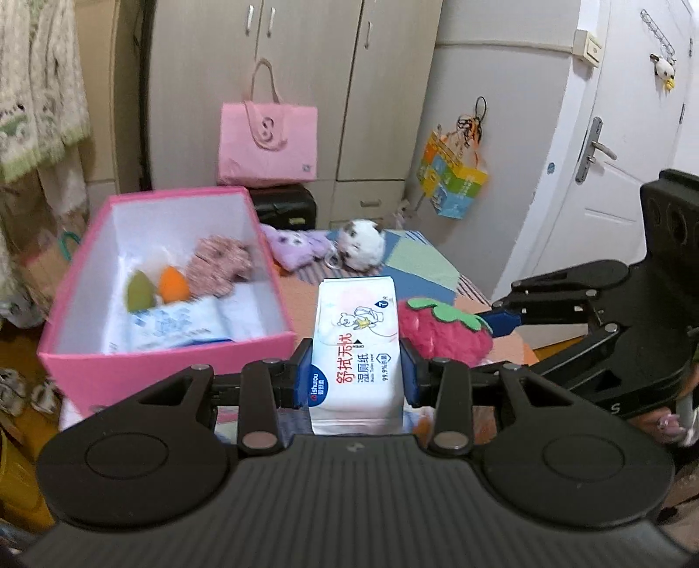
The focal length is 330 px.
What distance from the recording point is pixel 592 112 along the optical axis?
668 mm

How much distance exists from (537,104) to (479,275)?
22.96 inches

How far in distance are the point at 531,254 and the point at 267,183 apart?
861 millimetres

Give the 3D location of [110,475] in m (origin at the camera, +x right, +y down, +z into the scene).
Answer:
(-0.046, 0.039, 0.039)

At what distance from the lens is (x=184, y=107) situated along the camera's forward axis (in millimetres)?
834

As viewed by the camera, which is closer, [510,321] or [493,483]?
[493,483]

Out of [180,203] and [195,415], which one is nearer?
[195,415]

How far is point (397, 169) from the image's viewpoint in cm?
133.1

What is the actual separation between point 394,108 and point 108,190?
1144 millimetres

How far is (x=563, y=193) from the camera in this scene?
0.812 meters

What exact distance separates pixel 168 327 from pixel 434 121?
121.3cm

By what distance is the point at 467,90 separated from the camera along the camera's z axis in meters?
0.985

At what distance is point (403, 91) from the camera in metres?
1.121

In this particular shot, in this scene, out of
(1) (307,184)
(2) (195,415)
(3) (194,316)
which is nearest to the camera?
(2) (195,415)

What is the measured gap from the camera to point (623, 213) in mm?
952

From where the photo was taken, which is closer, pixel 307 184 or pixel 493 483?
pixel 493 483

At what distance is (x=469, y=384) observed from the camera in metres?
0.085

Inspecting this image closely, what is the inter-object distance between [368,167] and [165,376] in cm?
119.6

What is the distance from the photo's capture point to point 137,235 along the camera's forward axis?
386 mm

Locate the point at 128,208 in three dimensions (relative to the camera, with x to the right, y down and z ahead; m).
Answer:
(-0.302, -0.084, 0.358)

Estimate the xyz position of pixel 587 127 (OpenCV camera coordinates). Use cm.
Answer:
(67.9, -41.6, 69.7)

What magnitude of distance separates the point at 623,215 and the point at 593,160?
1.352ft

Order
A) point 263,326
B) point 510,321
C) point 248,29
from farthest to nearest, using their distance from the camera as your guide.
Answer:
point 248,29 > point 263,326 > point 510,321
